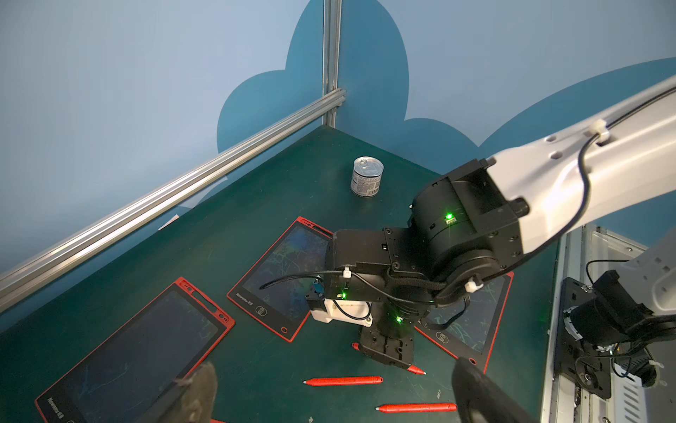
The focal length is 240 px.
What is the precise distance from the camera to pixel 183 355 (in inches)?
13.86

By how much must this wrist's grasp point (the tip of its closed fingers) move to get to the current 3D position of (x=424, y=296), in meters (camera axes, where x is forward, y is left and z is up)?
(0.126, -0.085, -0.007)

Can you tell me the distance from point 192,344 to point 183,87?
16.51 inches

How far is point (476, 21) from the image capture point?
494 millimetres

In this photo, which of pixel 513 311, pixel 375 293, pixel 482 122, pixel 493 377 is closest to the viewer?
pixel 375 293

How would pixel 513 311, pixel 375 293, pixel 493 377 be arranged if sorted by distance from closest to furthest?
pixel 375 293 → pixel 493 377 → pixel 513 311

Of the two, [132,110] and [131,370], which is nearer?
[131,370]

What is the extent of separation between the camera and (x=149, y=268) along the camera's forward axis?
17.20 inches

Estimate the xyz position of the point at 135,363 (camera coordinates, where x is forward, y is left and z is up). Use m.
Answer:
(0.343, 0.288, -0.179)

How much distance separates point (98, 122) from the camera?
1.194 ft

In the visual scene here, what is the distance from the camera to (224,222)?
1.681ft

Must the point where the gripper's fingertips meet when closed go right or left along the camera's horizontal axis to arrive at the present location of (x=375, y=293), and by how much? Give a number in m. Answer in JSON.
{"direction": "right", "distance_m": 0.041}

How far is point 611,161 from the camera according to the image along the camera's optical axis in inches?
6.27

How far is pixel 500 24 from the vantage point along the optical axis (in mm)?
478

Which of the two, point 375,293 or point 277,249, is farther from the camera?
point 277,249

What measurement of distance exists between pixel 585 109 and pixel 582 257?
28.7 cm

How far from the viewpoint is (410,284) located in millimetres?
210

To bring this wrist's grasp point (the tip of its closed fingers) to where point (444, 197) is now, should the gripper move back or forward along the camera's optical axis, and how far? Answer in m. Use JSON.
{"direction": "forward", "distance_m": 0.113}

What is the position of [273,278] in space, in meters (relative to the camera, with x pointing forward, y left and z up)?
(0.437, 0.110, -0.083)

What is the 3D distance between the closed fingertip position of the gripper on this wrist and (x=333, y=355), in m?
0.300

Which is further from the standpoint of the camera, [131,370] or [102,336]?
[102,336]

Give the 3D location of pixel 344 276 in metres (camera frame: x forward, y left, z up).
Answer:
(0.216, -0.010, -0.039)

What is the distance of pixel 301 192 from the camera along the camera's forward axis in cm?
58.2

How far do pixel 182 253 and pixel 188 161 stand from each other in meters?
0.182

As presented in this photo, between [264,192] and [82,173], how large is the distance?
304 mm

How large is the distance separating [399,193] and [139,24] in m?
0.556

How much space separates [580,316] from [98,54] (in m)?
0.822
